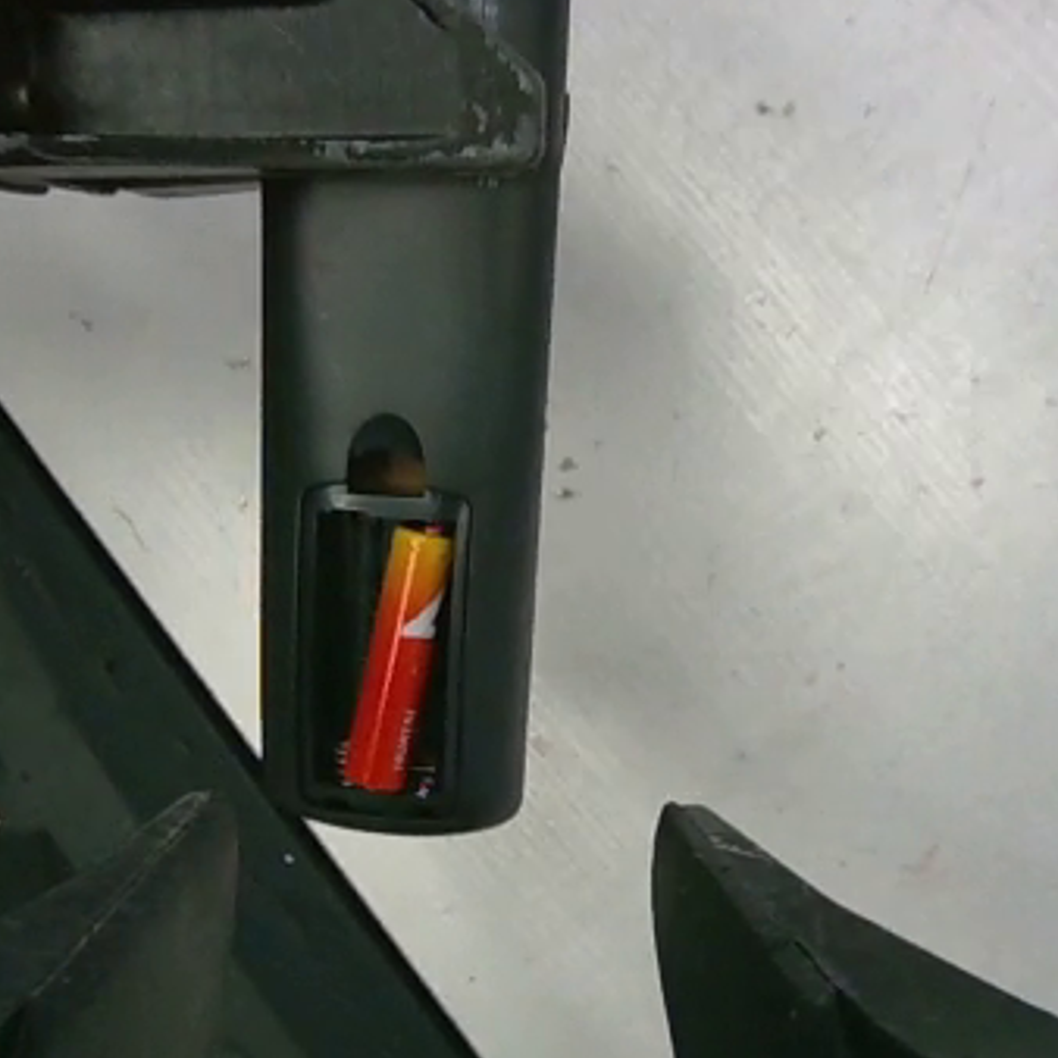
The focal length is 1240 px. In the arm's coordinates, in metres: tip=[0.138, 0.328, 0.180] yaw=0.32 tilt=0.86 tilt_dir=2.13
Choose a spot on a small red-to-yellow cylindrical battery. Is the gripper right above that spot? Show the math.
Small red-to-yellow cylindrical battery: pixel (417, 568)
Where the gripper would land: (511, 781)
Offset right in the picture ≈ -0.010 m
Offset up in the picture ≈ 0.032 m
Picture right, in the arm's axes = (cos(yaw), sin(yaw)) = (cos(0.32), sin(0.32)) = (0.949, 0.315)
Picture up, in the arm's axes = (-sin(yaw), cos(yaw)) = (-0.315, 0.949)
Move = offset right × picture right + offset up × picture up = -0.010 × (0.949, 0.315) + 0.032 × (-0.315, 0.949) = (-0.020, 0.027) m
New position = tip + move = (0.138, 0.328) + (-0.020, 0.027) = (0.118, 0.355) m
Distance to move = √((-0.020)² + 0.027²) = 0.034 m
Lined up (within 0.02 m)? 0.034 ≥ 0.02, so no
